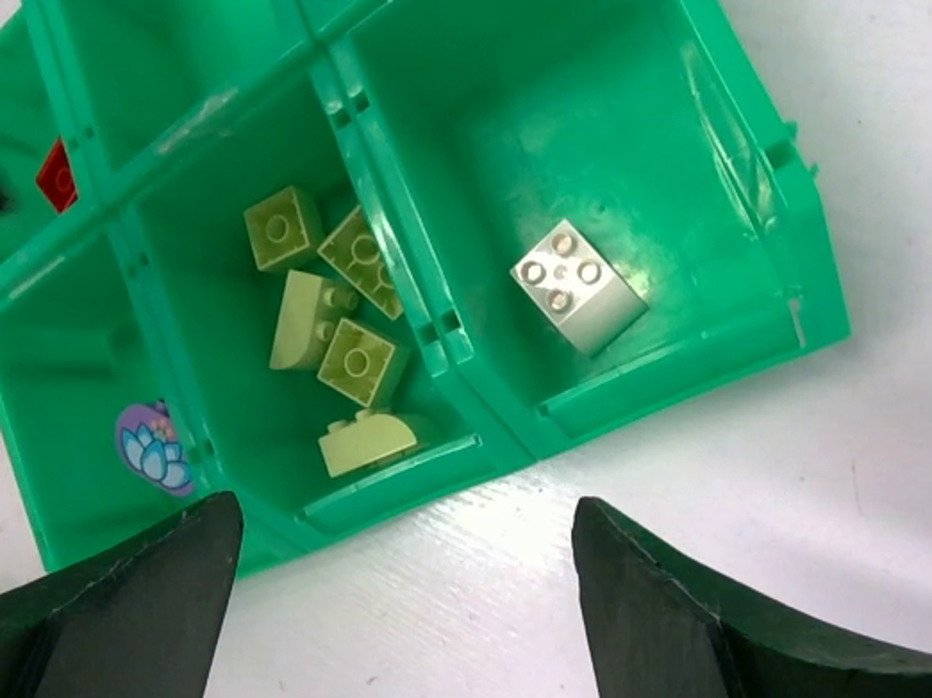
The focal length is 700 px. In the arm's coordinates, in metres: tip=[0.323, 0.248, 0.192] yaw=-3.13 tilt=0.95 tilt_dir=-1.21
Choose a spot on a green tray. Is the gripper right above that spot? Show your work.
Green tray: at (479, 124)
Where the gripper would land: (597, 464)
Error right in the image ≈ -0.050 m
Error up in the image ≈ 0.155 m
Image right, in the arm's axes = (cos(yaw), sin(yaw)) = (cos(-3.13), sin(-3.13)) = (-1.000, -0.012)
Image up, in the arm's axes = (-sin(yaw), cos(yaw)) = (0.012, -1.000)
Move = error right * image right + error up * image up = -0.050 * (-1.000, -0.012) + 0.155 * (0.012, -1.000) = (0.052, -0.154) m
Target = tip + move = (0.323, 0.248) + (0.052, -0.154) = (0.375, 0.094) m
Length of the move = sqrt(0.052^2 + (-0.154)^2) = 0.163 m
Lined up (within 0.02 m)? 0.163 >= 0.02, so no
